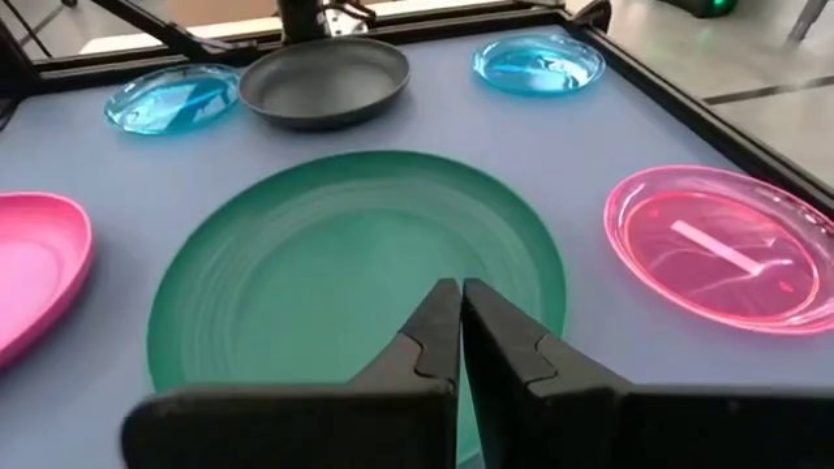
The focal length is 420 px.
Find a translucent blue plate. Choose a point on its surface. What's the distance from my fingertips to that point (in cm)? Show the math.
Where the fingertips would meet: pixel (458, 308), depth ≈ 10.9 cm
Translucent blue plate: pixel (542, 64), depth ≈ 53.7 cm
Ahead = object depth − fingertip depth = 53.7 − 10.9 = 42.8 cm
Right of the fingertips ≈ 15.0 cm
Down from the fingertips ≈ -23.7 cm
Total distance = √(ahead² + right² + down²) = √(42.8² + 15.0² + (-23.7)²) = 51.2 cm
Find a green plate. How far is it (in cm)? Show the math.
Pixel: (302, 274)
Edges: (152, 311), (541, 223)
Apparent span = √((541 − 152)² + (311 − 223)²) = 399 px
True span ≈ 25.9 cm
Depth = focal length × true span ÷ apparent span = 420 × 25.9 ÷ 399 = 27.3 cm
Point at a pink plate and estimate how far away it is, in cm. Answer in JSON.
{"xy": [44, 222], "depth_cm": 34.6}
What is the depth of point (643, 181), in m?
0.355
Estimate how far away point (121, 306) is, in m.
0.303
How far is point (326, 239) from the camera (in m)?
0.320
